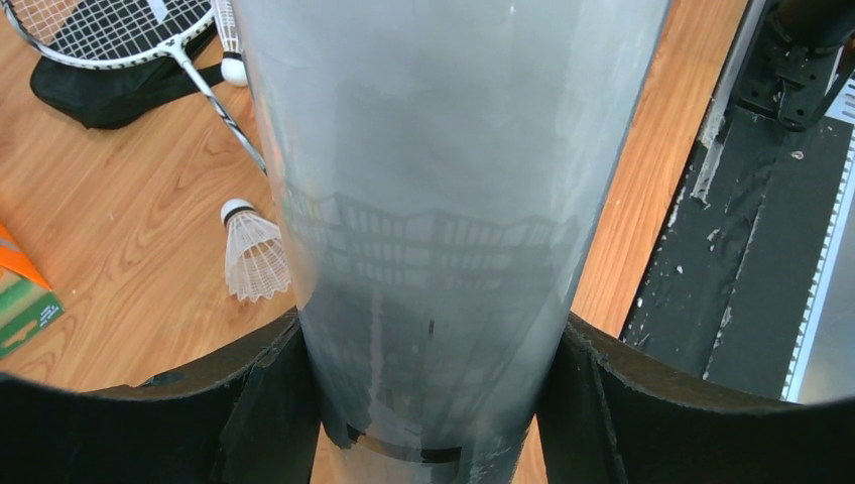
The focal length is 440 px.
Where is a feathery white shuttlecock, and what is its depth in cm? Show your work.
Location: (256, 267)
Edges: (240, 199), (262, 296)
Span in the image = √((262 − 240)² + (296 − 199)²) = 99 px
Physical span ≈ 7.7 cm
Distance = focal length × physical span ÷ span in the image = 440 × 7.7 ÷ 99 = 34.2 cm
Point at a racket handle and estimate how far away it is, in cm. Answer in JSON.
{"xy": [173, 49], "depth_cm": 37.1}
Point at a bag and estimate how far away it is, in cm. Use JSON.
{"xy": [102, 98], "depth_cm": 36.2}
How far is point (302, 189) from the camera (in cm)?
6.9
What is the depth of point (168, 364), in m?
0.326
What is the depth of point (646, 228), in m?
0.357
